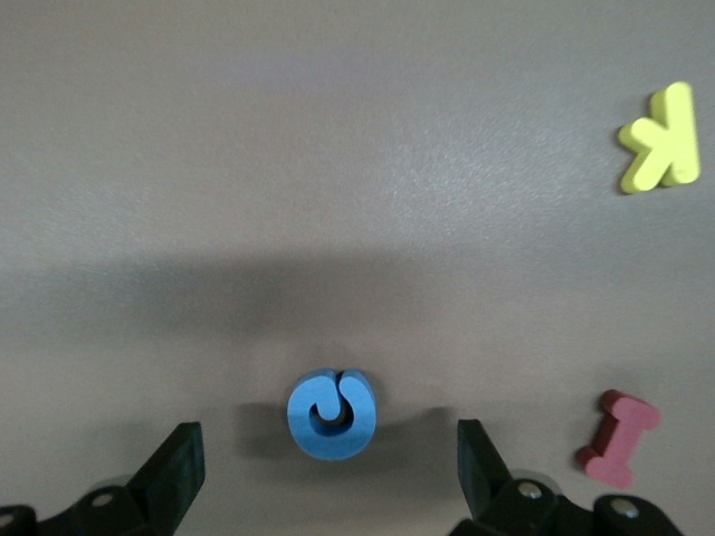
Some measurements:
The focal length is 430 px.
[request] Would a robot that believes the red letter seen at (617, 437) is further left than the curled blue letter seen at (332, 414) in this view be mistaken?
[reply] yes
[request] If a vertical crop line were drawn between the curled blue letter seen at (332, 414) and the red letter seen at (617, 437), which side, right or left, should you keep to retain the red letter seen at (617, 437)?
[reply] right
